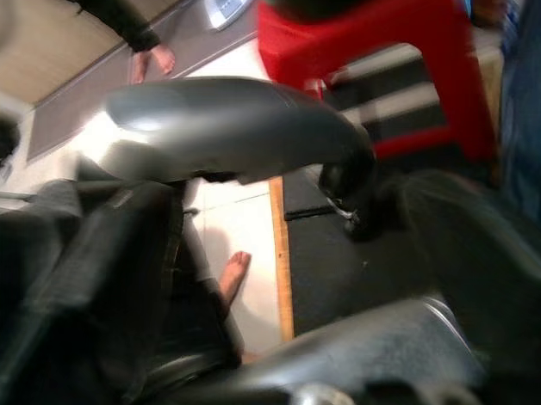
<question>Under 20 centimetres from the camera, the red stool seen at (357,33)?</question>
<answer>Nope.</answer>
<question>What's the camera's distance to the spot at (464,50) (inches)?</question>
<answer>Relative to the camera, the spot at (464,50) sits at a depth of 17.3 inches.</answer>
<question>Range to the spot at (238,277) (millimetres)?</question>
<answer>Seen from the camera, the spot at (238,277) lies at a depth of 1140 millimetres.</answer>
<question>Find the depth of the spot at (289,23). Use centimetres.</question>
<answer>The depth of the spot at (289,23) is 43.3 centimetres.</answer>
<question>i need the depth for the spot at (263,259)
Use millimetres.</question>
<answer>Relative to the camera, the spot at (263,259) sits at a depth of 1109 millimetres.</answer>
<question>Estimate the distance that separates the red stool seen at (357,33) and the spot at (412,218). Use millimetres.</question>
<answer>distance from the red stool seen at (357,33) to the spot at (412,218) is roughly 382 millimetres</answer>
